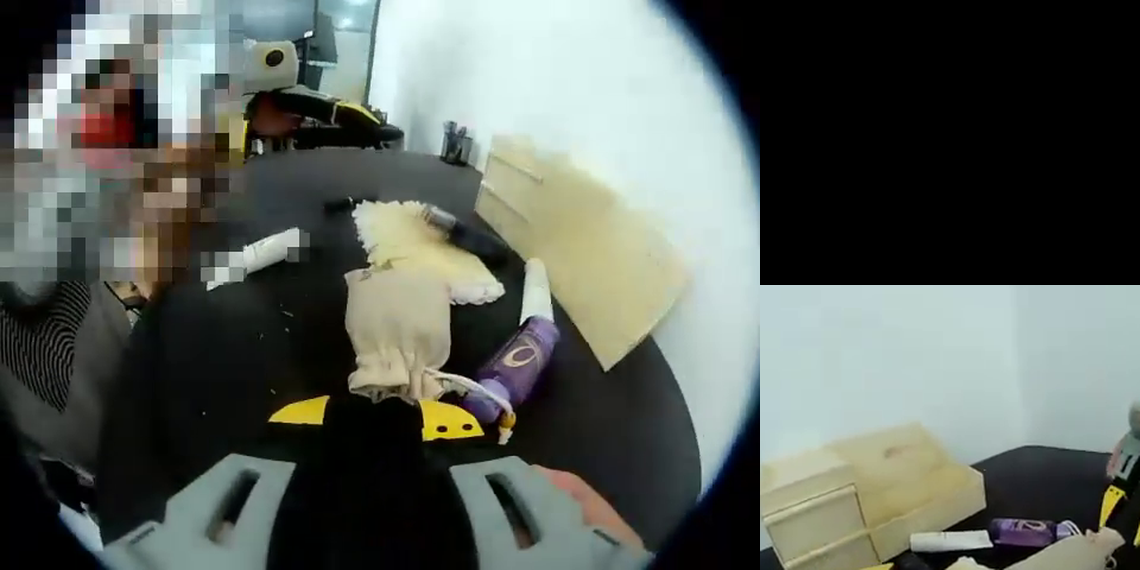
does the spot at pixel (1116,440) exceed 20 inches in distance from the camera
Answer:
Yes
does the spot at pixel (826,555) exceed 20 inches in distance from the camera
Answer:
No
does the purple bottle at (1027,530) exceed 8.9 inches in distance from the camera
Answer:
Yes
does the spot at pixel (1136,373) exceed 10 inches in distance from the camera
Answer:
Yes
